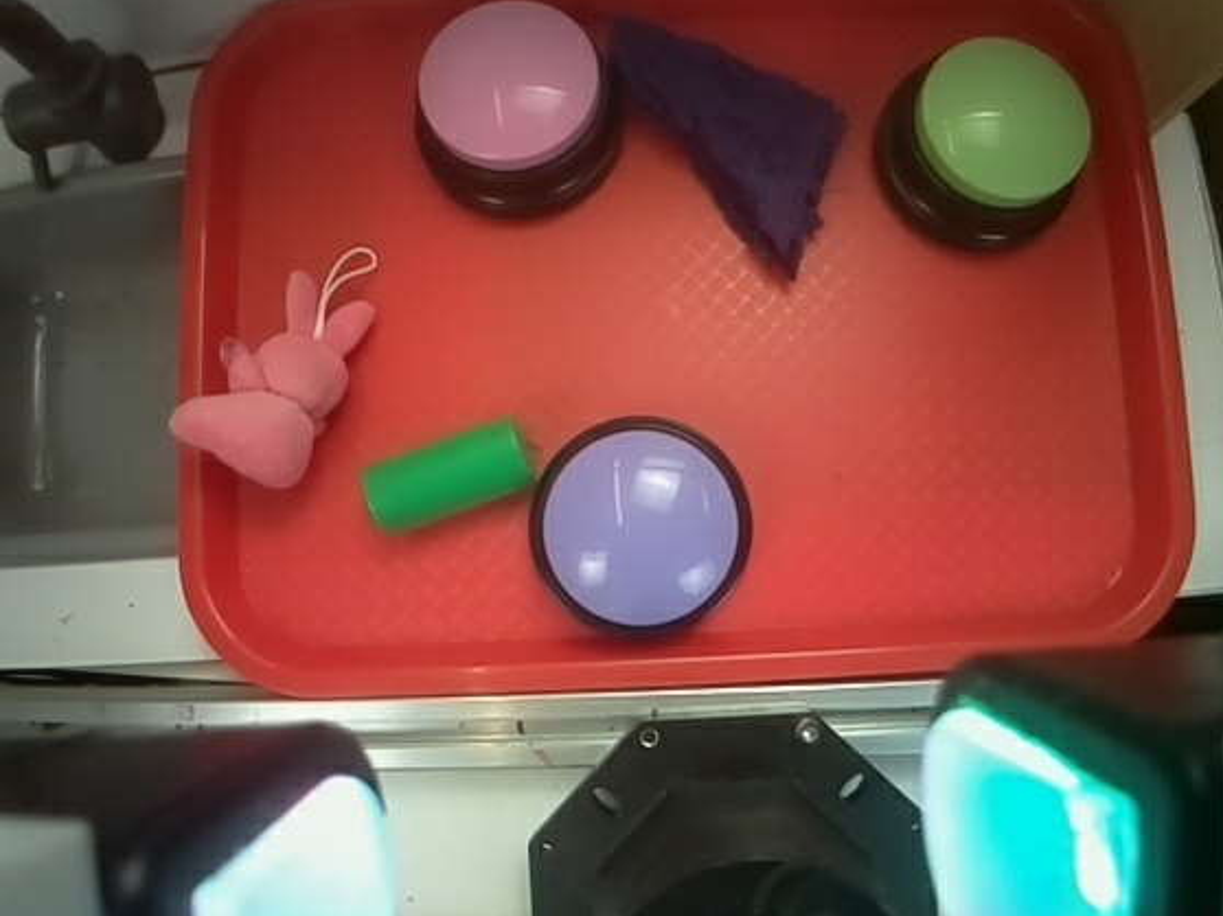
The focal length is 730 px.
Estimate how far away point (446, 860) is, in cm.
29.9
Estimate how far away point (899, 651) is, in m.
0.298
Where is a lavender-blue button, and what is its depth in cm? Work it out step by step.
Pixel: (641, 524)
Endpoints: (641, 417), (641, 634)
Span in pixels = 634 - 417 = 217 px
Physical span ≈ 8.2 cm
Depth = focal length * physical span / span in pixels = 730 * 8.2 / 217 = 27.6 cm
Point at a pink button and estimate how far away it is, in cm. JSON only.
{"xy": [516, 97], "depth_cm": 30.2}
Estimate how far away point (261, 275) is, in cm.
32.4
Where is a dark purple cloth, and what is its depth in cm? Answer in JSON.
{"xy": [735, 141], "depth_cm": 31.2}
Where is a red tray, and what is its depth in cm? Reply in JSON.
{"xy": [965, 413], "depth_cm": 32.2}
